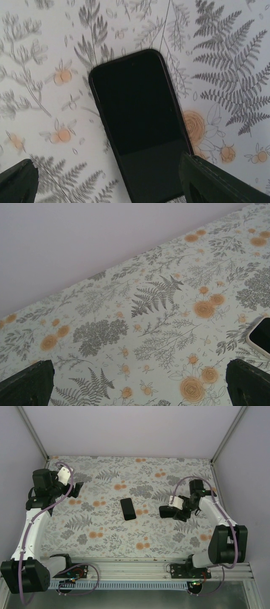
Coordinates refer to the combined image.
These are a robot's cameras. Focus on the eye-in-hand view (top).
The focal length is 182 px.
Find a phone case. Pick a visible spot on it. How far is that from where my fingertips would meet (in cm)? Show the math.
Where the fingertips would meet: pixel (112, 167), depth ≈ 9.5 cm
Phone case: pixel (96, 98), depth ≈ 17.5 cm
Ahead = object depth − fingertip depth = 17.5 − 9.5 = 8.0 cm
Right of the fingertips ≈ -1.4 cm
Down from the fingertips ≈ -3.8 cm
Total distance = √(ahead² + right² + down²) = √(8.0² + (-1.4)² + (-3.8)²) = 9.0 cm
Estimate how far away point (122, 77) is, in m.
0.18
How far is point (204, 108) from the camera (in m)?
0.20
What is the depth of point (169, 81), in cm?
18.4
